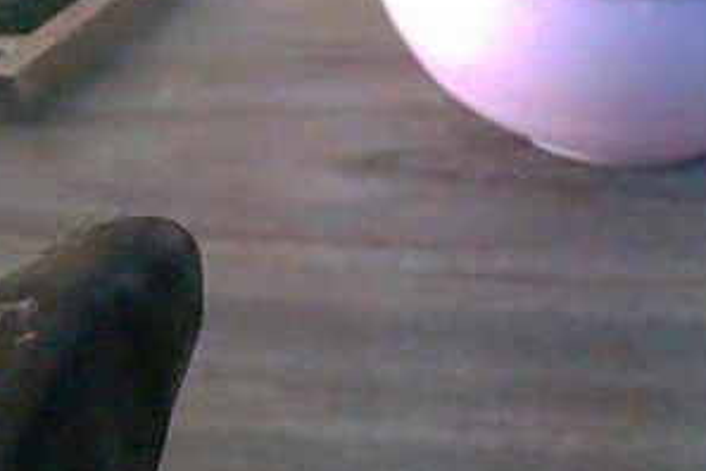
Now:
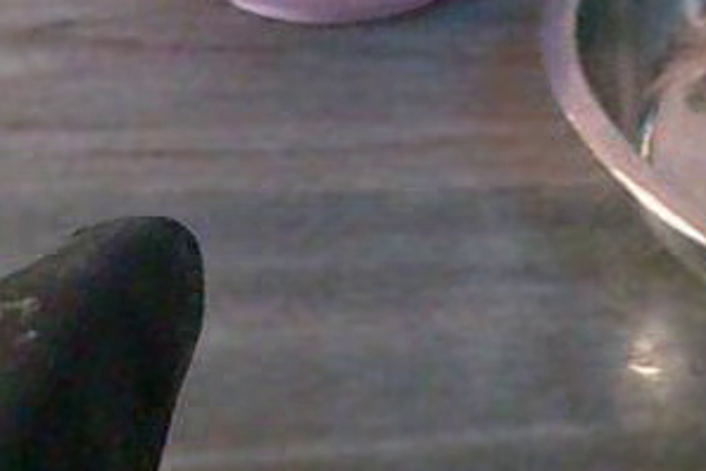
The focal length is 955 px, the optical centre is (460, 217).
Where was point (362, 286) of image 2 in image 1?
[696, 404]
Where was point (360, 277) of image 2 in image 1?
[693, 395]
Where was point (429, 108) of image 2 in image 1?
out of view
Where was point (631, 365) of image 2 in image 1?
out of view
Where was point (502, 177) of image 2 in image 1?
out of view
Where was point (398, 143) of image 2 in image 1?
[705, 280]
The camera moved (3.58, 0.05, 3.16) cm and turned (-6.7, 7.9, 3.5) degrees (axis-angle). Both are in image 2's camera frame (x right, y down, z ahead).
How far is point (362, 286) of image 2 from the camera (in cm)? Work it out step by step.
In image 1: (696, 404)
Lens distortion: small
Corrected for the turn = (696, 404) rotated by (6.7, -7.9, -3.5) degrees = (565, 277)
Disparity in x = 565 - 362 = 203 px
Pixels from centre = 565 - 460 = 105 px
Depth = (focal length × move right - pixels from centre × move ahead) / disparity = (955 × 3.58 - 105 × 3.16) / 203 = (3418.9 - 331.8) / 203 = 3087.1 / 203 = 15.2 cm
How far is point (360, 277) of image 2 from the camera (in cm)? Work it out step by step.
In image 1: (693, 395)
Lens distortion: small
Corrected for the turn = (693, 395) rotated by (6.7, -7.9, -3.5) degrees = (562, 268)
Disparity in x = 562 - 360 = 202 px
Pixels from centre = 562 - 460 = 102 px
Depth = (focal length × move right - pixels from centre × move ahead) / disparity = (955 × 3.58 - 102 × 3.16) / 202 = (3418.9 - 322.32) / 202 = 3096.58 / 202 = 15.3 cm
